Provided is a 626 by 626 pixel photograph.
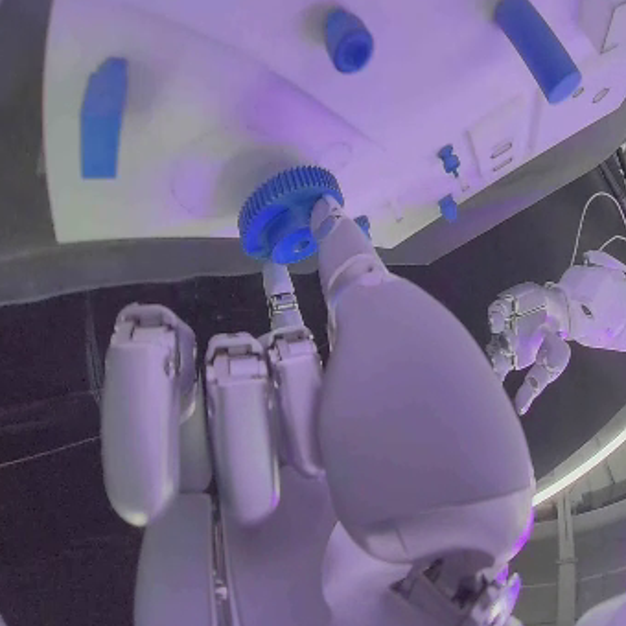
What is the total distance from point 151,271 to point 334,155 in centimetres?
15.6

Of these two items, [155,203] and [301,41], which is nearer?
[301,41]

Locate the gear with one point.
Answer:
[291,214]

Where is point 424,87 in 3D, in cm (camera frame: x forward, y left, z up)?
(9.4, -5.2, 9.0)

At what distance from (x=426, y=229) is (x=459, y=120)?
240 millimetres

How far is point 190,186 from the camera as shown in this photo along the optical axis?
0.386 feet

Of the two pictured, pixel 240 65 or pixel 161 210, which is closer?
pixel 240 65

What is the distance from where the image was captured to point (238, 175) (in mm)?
126

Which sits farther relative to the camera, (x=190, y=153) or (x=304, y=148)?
(x=304, y=148)

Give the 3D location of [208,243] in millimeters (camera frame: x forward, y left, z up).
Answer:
(179, 80, 41)

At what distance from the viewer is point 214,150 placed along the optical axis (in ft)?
0.338

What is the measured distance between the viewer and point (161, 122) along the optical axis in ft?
0.254

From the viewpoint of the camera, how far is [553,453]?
786 mm

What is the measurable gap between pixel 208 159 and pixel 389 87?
0.088m

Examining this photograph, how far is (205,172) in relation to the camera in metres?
0.113

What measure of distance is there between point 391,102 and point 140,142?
4.43 inches

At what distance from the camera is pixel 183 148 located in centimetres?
9.4

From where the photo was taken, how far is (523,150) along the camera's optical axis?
0.179 meters
